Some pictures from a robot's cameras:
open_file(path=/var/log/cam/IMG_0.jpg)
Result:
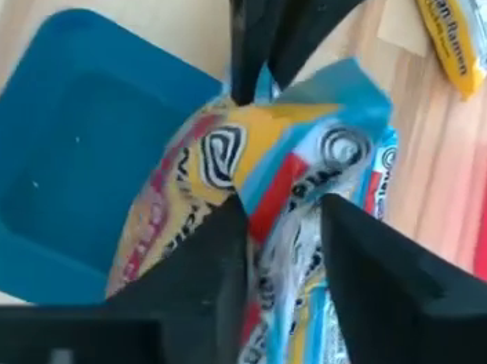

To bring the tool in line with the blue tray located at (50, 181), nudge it left.
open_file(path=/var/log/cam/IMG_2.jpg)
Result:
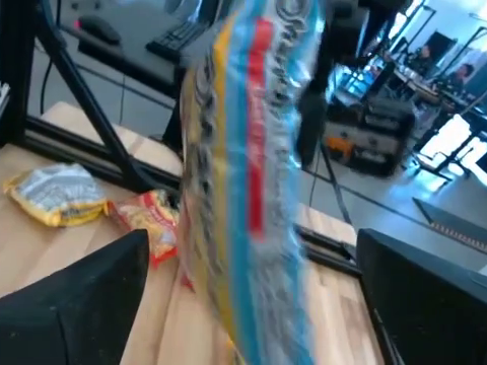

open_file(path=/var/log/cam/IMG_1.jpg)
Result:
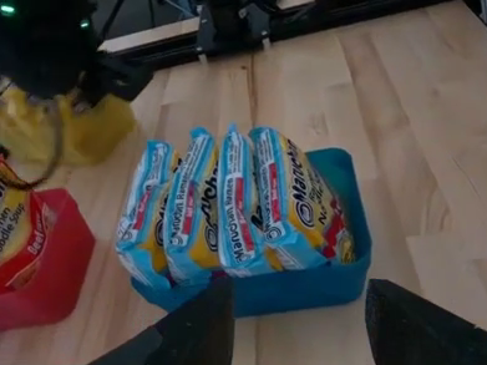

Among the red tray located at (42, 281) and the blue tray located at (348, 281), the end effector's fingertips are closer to the blue tray.
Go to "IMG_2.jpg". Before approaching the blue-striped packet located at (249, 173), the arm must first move 0.002 m to the left and 0.017 m up.
